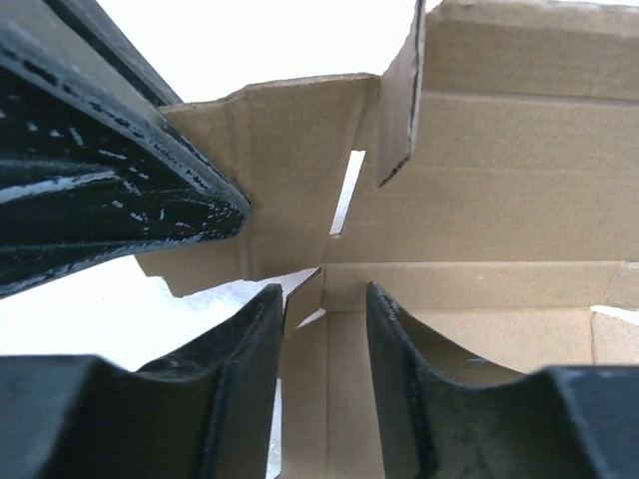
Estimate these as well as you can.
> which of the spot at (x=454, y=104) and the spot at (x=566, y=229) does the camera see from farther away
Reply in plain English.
The spot at (x=566, y=229) is the farther one.
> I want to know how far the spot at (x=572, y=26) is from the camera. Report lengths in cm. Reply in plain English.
Its depth is about 7cm.
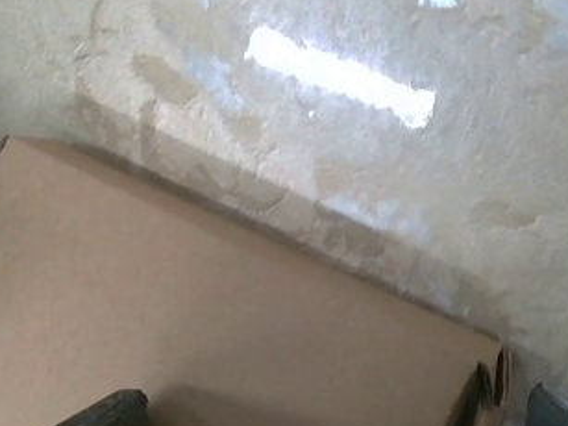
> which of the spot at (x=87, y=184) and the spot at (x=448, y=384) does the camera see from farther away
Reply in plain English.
The spot at (x=87, y=184) is the farther one.
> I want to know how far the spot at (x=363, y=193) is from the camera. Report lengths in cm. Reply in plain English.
Its depth is about 17cm.
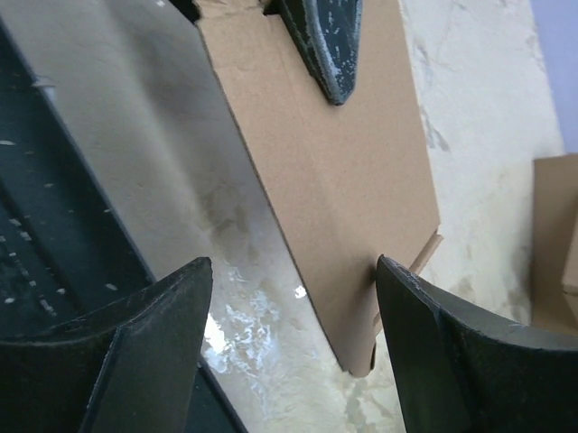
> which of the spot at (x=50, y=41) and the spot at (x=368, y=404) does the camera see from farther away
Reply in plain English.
The spot at (x=368, y=404) is the farther one.
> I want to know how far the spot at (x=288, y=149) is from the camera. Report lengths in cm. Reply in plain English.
Its depth is about 11cm.
